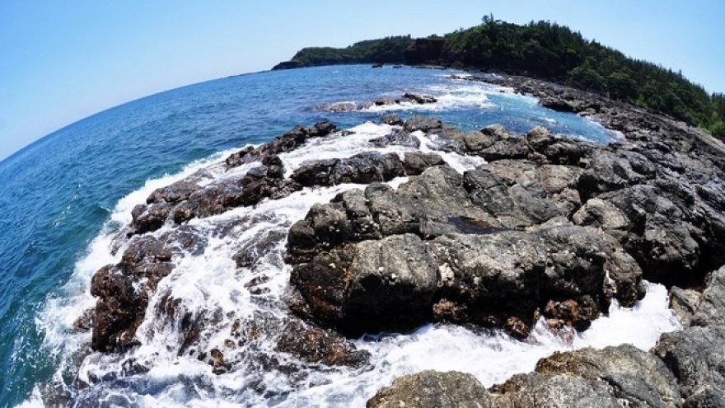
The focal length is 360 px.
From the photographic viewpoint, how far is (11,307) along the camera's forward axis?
19.2 metres

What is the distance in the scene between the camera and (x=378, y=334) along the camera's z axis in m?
12.9

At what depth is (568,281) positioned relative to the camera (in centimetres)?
1380

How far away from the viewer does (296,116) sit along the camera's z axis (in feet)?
149

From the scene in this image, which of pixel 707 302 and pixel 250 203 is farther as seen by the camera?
pixel 250 203

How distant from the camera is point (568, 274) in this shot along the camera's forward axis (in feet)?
45.1

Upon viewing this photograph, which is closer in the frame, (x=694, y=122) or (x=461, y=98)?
(x=461, y=98)

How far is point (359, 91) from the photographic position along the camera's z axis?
62969mm

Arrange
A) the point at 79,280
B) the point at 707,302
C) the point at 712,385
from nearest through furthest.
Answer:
the point at 712,385
the point at 707,302
the point at 79,280

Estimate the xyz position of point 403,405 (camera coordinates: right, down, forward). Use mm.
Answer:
(953, 4717, 8523)

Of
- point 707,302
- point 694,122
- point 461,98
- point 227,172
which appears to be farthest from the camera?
point 694,122

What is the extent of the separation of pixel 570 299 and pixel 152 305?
1651 centimetres

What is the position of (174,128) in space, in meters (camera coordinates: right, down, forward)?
(-27.07, -10.90, 52.44)

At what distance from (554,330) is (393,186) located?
12.0m

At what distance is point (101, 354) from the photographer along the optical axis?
14.0 meters

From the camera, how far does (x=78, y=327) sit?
51.2 feet

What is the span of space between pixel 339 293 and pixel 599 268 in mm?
9880

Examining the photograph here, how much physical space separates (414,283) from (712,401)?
7.67 metres

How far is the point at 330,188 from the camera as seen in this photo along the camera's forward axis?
22328mm

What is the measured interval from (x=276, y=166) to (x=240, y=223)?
625cm

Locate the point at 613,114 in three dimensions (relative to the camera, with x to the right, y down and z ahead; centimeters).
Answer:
(4028, -1442, 5856)

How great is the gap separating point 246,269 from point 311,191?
24.8ft

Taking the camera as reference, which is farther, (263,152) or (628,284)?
(263,152)
